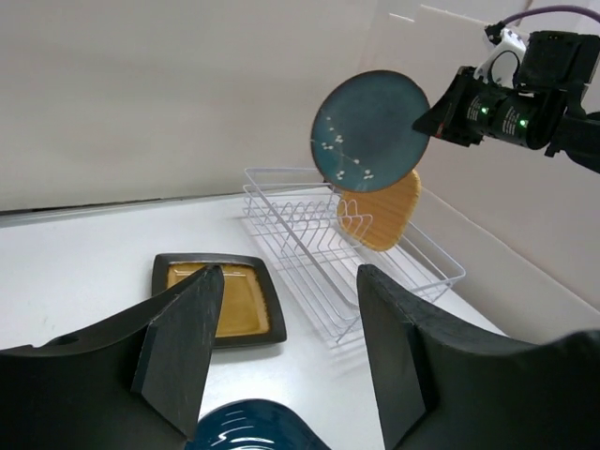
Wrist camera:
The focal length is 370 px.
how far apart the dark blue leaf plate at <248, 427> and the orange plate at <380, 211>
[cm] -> 52.5 cm.
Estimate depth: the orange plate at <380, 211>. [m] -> 0.806 m.
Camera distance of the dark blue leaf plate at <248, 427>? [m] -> 0.418 m.
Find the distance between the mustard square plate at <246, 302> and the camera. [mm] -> 614 mm.
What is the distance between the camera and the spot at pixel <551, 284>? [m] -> 0.742 m.
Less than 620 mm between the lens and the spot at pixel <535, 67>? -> Yes.
